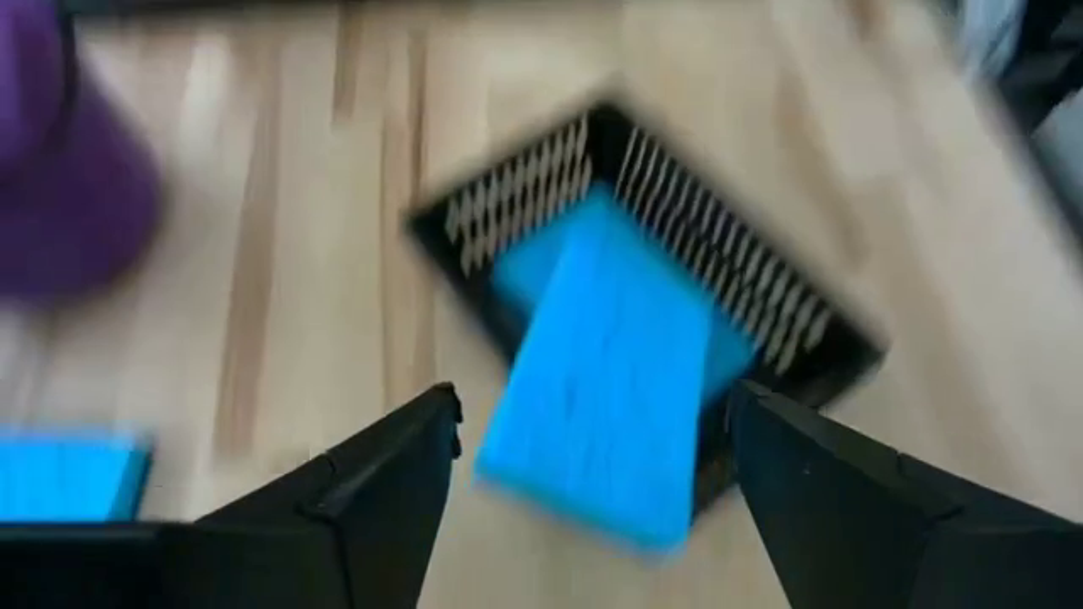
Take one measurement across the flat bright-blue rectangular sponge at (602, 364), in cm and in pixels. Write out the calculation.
Real size ≈ 6.0 cm
Edges: (524, 338), (701, 398)
Size in pixels = √((701 − 524)² + (398 − 338)²) = 187 px
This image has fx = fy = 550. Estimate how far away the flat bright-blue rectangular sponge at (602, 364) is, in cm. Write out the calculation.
Depth = focal length × real size ÷ size in pixels = 550 × 6.0 ÷ 187 = 17.6 cm
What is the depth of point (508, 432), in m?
0.15
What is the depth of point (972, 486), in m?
0.07
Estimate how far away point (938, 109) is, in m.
0.30
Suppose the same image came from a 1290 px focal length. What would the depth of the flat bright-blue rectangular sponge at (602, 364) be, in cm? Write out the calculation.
Depth = focal length × real size ÷ size in pixels = 1290 × 6.0 ÷ 187 = 41.4 cm
